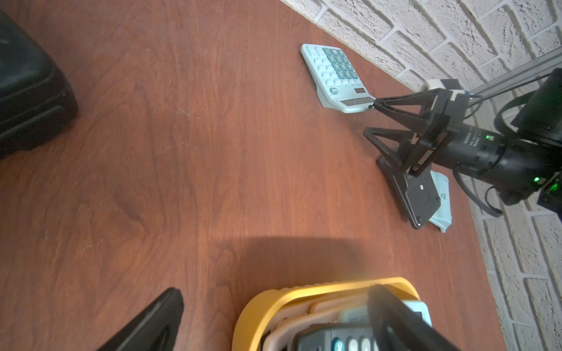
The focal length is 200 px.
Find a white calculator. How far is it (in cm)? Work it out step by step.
Pixel: (342, 93)
Endpoints: (310, 44), (355, 112)
Apparent span = √((355 - 310)² + (112 - 44)²) = 82 px
Real span ≈ 14.5 cm
Distance from the camera = focal length · real span / apparent span = 200 · 14.5 / 82 = 35.4 cm
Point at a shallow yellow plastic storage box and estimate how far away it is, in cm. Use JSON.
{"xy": [399, 287], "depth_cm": 24.2}
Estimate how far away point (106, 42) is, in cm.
19.8
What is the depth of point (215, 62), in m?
0.258
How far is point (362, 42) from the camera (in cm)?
47.7
